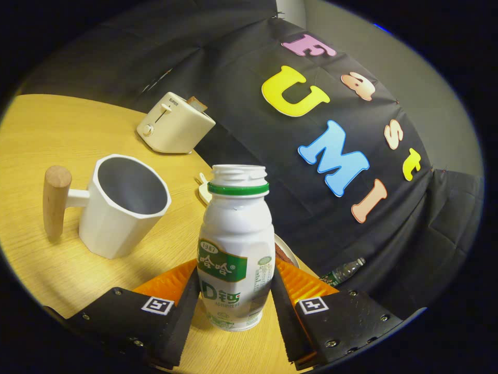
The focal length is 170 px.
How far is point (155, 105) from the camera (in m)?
0.42
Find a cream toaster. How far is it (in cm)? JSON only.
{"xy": [176, 124], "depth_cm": 42.8}
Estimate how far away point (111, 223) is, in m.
0.12
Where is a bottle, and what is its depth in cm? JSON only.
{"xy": [236, 249], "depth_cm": 9.2}
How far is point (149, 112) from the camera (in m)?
0.43
